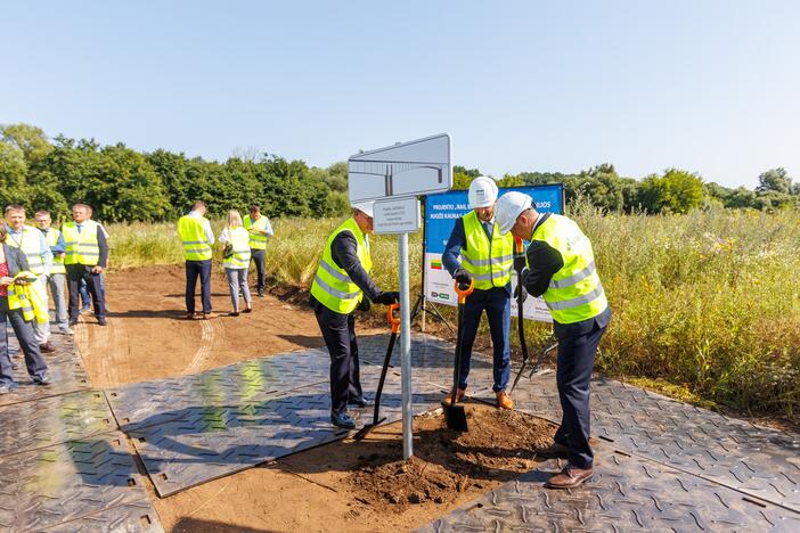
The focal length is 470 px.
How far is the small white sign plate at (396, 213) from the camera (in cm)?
312.7
